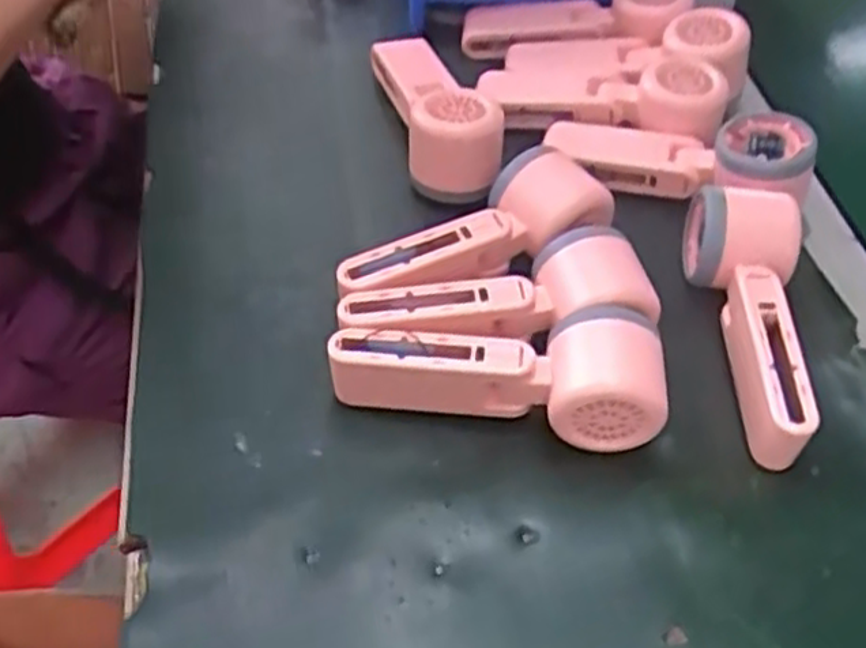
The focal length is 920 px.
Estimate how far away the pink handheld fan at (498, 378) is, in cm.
47.3
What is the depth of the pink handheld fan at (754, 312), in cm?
50.3
